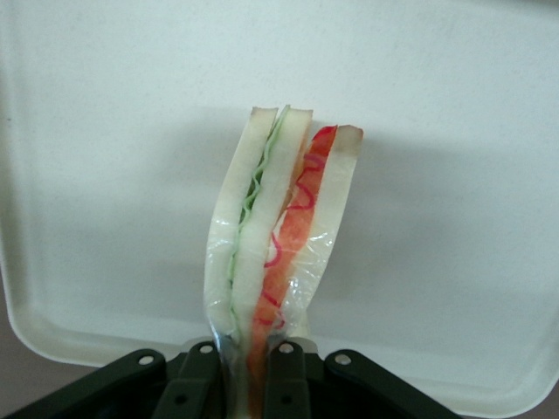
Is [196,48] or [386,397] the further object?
[196,48]

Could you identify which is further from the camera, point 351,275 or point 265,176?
point 351,275

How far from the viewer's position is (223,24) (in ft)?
0.546

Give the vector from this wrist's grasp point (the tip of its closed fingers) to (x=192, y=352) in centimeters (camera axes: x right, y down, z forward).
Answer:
(-1.9, -0.5, -4.7)

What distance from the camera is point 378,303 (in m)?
0.223

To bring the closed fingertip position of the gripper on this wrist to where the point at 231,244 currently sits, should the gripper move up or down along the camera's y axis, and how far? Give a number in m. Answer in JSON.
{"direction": "up", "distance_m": 0.041}

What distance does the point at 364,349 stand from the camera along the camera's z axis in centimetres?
23.8

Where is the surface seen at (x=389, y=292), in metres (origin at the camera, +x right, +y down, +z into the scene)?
(0.070, 0.051, 0.220)

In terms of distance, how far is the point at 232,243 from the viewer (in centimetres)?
12.8

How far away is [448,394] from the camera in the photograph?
0.250m

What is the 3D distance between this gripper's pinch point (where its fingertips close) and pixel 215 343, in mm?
44

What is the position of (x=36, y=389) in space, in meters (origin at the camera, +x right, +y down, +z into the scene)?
(-0.194, 0.139, 0.267)

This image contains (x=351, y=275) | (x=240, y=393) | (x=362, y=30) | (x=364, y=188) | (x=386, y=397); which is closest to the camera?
(x=386, y=397)

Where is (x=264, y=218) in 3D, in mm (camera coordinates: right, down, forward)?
(-7, 2, 126)

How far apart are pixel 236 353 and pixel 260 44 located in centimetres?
14.4

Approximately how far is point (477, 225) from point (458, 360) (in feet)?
0.346

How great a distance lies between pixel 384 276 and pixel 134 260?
0.527 ft

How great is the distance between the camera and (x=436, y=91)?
0.572 ft

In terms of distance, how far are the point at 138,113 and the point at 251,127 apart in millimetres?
77

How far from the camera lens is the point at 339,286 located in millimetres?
219

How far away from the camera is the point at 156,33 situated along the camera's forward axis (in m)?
0.168

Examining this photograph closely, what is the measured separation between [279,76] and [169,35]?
0.190 feet

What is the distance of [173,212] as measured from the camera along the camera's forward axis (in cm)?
20.4

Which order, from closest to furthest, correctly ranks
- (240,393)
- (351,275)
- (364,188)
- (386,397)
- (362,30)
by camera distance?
(386,397) < (240,393) < (362,30) < (364,188) < (351,275)

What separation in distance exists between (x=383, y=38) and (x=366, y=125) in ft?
0.138

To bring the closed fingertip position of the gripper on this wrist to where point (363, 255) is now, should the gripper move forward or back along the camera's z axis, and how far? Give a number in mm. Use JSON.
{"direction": "forward", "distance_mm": 47}

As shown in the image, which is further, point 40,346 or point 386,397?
point 40,346
